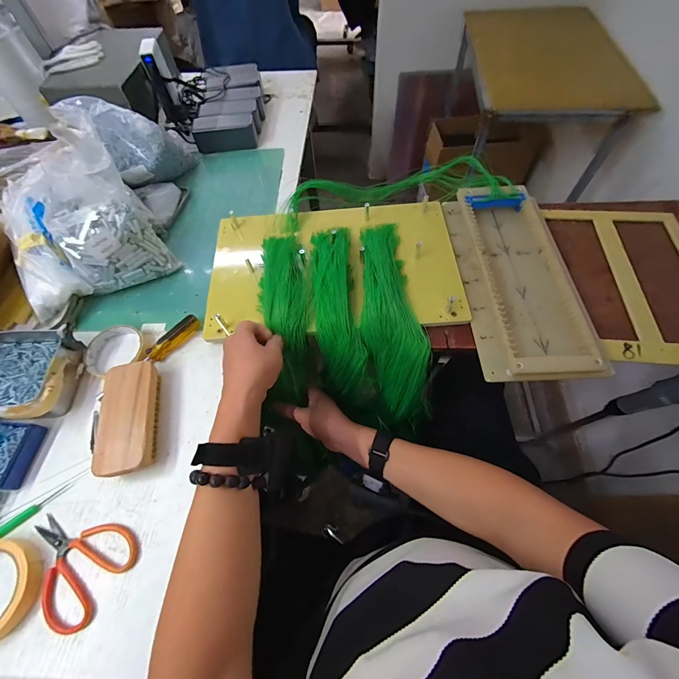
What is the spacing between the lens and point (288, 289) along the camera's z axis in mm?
463

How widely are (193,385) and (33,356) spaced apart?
0.791 feet

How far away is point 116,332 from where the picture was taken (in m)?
0.501

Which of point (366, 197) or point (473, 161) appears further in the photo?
point (366, 197)

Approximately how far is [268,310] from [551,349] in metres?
0.390

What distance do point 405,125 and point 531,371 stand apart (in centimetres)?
144.8

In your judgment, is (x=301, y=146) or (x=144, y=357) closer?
(x=144, y=357)

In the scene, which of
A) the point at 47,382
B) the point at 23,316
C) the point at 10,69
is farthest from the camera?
the point at 10,69

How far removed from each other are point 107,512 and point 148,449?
0.288 ft

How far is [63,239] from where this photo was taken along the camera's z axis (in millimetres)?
458

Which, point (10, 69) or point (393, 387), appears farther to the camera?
point (10, 69)

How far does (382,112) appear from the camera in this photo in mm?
1276

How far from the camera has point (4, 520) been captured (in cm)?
39.3

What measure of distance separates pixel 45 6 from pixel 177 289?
144.1cm

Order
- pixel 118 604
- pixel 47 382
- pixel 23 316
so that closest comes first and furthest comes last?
pixel 118 604 → pixel 47 382 → pixel 23 316

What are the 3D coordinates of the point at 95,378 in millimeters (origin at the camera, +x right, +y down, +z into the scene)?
(-350, 55, 464)

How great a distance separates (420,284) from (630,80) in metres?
0.724

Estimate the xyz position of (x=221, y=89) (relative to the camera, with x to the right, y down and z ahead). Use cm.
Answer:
(-26.8, -56.6, 73.4)

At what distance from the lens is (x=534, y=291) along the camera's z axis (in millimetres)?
482

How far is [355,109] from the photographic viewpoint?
7.048ft

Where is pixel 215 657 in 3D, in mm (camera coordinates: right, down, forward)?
(-95, 243, 247)

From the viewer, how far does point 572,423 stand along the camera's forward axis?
0.939 meters

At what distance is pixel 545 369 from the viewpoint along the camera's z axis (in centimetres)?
40.1
